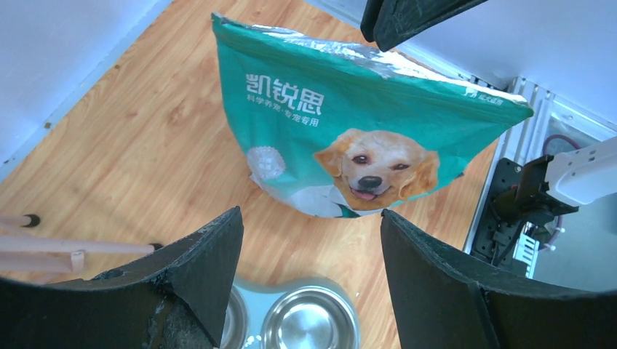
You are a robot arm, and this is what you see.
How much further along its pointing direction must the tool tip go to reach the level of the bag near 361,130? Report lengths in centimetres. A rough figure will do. Roughly 10 centimetres.
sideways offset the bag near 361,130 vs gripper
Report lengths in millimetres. About 37 millimetres right, I think.
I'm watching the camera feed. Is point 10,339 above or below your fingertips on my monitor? In the image, point 10,339 is below the fingertips.
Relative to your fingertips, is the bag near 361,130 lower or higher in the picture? In the picture, the bag near 361,130 appears higher than the fingertips.
